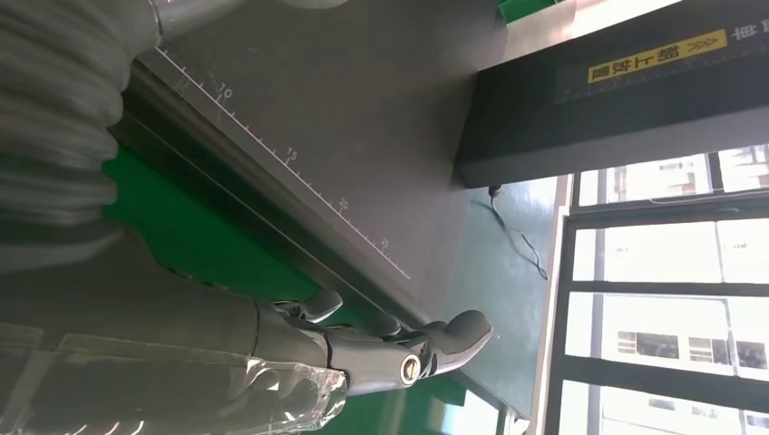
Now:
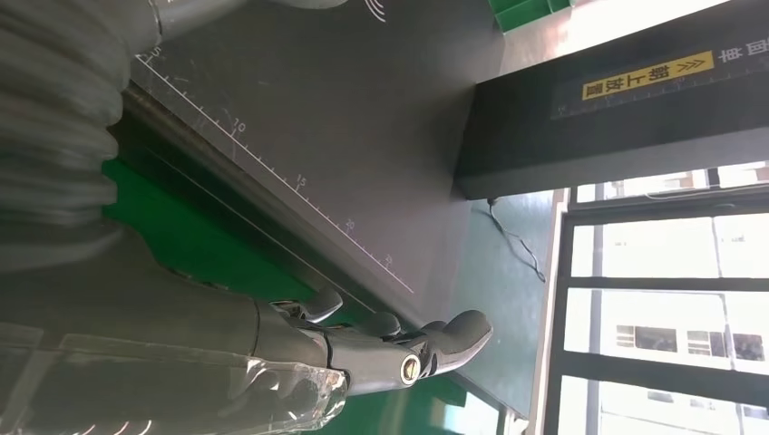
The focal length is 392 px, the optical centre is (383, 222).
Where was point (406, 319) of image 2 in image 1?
[403, 307]
